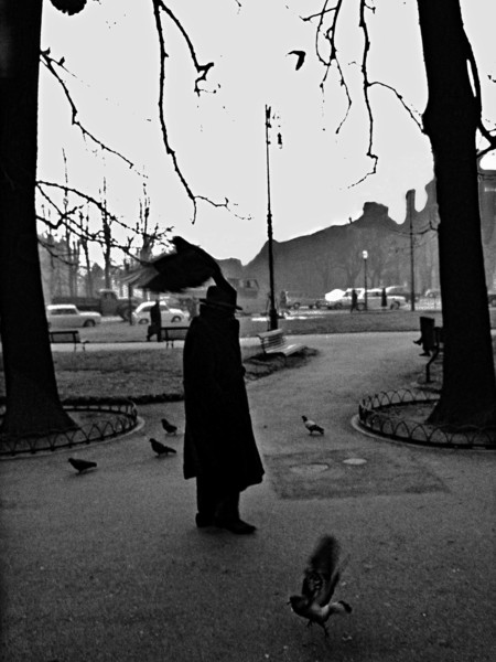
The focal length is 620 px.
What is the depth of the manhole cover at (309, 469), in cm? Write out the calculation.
Edge pixels: (290, 471), (328, 467)
Real span ~ 39.8 cm
Span in the image = sqrt((328 - 290)**2 + (471 - 467)**2) = 38 px
Distance from the camera = focal length * real span / span in the image = 620 * 39.8 / 38 = 649.4 cm
